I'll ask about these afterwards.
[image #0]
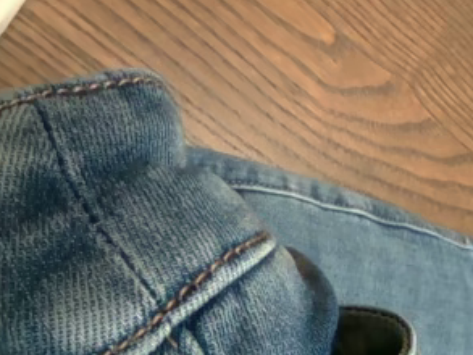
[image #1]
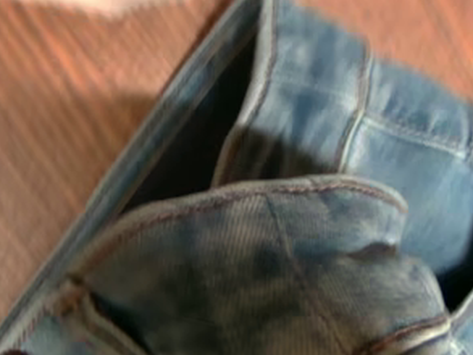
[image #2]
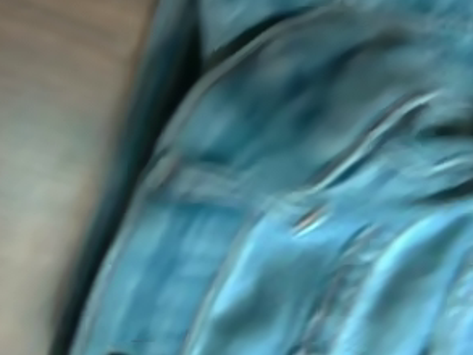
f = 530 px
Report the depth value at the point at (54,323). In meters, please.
0.210 m
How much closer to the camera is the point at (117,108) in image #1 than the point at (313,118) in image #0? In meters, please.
0.086 m
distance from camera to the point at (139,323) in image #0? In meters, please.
0.074 m
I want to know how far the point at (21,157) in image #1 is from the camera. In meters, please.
0.155 m
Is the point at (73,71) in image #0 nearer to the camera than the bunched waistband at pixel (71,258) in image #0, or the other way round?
The bunched waistband at pixel (71,258) in image #0
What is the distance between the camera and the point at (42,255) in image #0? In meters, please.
0.078 m
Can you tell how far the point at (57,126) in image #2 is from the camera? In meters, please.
0.161 m
